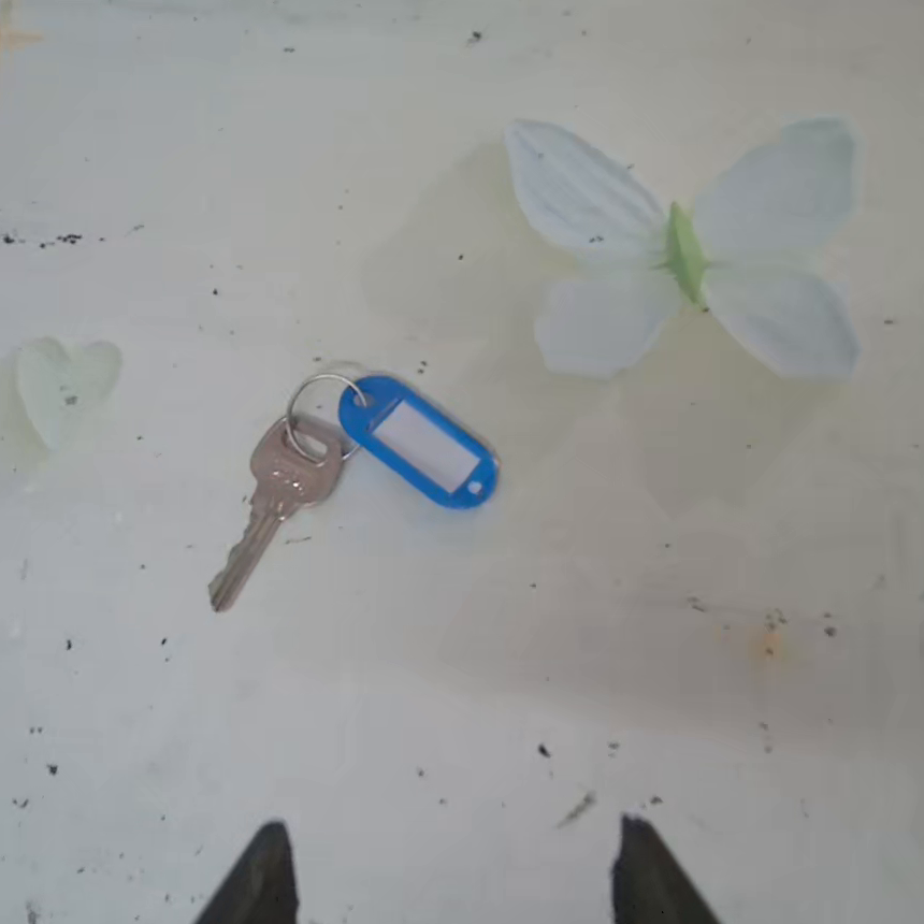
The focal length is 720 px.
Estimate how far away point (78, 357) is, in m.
0.222
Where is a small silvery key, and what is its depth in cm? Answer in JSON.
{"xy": [296, 461], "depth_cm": 20.5}
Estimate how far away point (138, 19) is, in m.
0.260
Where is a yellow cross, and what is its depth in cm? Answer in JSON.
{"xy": [2, 37], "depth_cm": 26.4}
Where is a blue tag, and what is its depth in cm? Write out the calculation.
Location: (396, 426)
Opposite edges: (346, 389), (490, 495)
Apparent size = sqrt((490 - 346)**2 + (495 - 389)**2) = 179 px
Real size ~ 5.0 cm
Distance = focal length * real size / apparent size = 720 * 5.0 / 179 = 20.1 cm
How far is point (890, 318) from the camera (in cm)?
20.3
